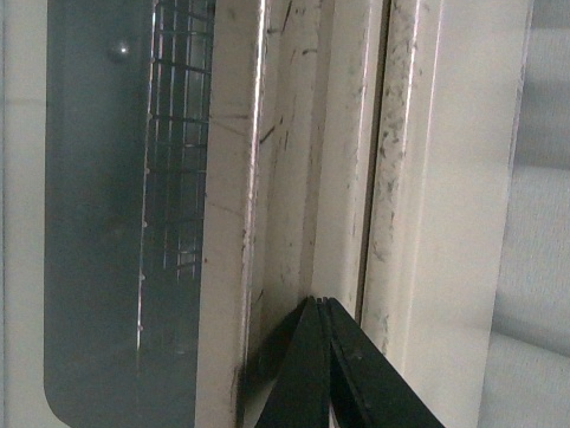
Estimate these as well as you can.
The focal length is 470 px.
Given the spot at pixel column 20, row 264 and the spot at pixel column 393, row 21, return the one farther from the camera. spot at pixel column 20, row 264
Along the viewing direction, how far away is the spot at pixel column 224, row 161? (in cm) No need to be exact. 8
Say which is nearer to the lens: the spot at pixel column 528, row 339 or the spot at pixel column 396, row 203. spot at pixel column 396, row 203
distance from camera to the spot at pixel column 389, row 221? (in cm) No need to be exact. 10
How far into the scene is the spot at pixel column 312, row 258, counting from the camera? (in cm) No need to be exact. 10
